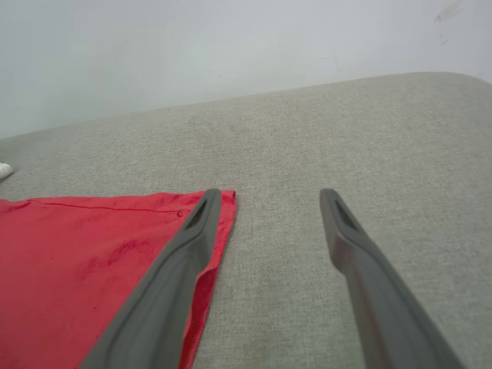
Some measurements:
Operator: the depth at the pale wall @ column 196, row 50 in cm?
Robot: 47.8
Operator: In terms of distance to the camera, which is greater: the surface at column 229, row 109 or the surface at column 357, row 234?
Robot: surface at column 229, row 109
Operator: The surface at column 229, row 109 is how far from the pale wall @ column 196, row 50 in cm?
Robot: 22.2
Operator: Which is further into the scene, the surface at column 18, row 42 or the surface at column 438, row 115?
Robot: surface at column 18, row 42
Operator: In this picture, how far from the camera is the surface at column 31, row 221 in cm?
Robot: 24.1
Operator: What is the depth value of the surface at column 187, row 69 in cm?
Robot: 50.4
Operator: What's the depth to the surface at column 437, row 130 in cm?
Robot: 23.1
